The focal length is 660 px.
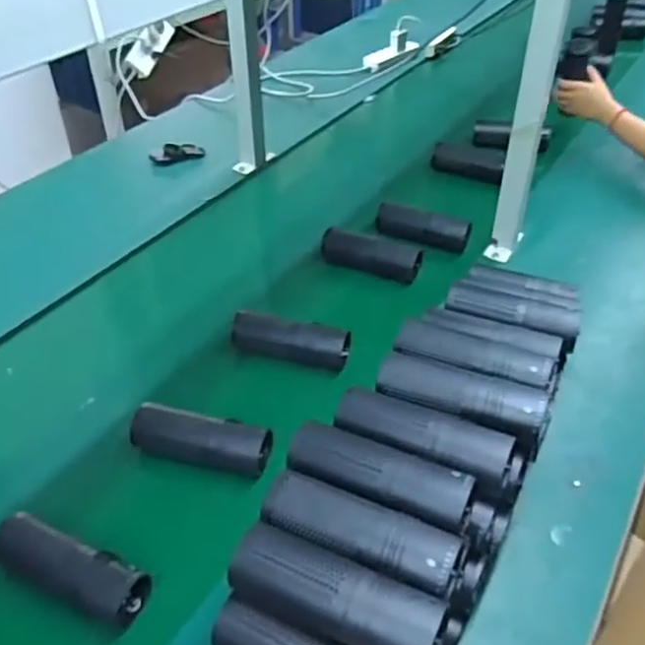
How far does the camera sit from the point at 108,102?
6.915ft

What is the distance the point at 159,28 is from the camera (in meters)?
2.087

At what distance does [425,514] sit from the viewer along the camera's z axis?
54.2cm

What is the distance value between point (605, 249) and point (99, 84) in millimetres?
1614

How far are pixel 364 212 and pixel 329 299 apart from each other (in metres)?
0.238

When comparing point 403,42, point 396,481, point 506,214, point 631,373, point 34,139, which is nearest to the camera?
point 396,481

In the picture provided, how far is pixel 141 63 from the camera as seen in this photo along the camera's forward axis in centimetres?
209.6

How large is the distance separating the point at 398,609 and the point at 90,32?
1.349 ft

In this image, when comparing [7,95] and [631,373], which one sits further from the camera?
[7,95]

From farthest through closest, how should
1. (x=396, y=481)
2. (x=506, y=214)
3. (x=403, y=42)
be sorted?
(x=403, y=42) > (x=506, y=214) > (x=396, y=481)

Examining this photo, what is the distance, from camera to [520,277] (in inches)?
38.99

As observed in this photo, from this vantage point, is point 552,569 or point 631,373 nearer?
point 552,569

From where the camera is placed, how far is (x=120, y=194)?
140.0 centimetres

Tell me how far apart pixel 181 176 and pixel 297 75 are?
1.897 feet

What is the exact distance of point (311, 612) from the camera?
19.21 inches

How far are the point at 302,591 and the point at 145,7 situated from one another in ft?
1.297

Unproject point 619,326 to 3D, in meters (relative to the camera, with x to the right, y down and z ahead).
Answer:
(0.454, 0.006, 0.991)

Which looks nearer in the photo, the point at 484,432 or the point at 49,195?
the point at 484,432

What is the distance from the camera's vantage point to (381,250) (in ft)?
3.524

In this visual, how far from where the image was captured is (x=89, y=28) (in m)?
0.325

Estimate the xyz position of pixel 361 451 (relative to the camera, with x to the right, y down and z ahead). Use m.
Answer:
(0.035, 0.114, 0.590)

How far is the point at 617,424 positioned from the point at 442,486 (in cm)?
40.5

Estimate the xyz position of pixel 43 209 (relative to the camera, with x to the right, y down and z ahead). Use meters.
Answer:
(-0.576, -0.235, 1.394)
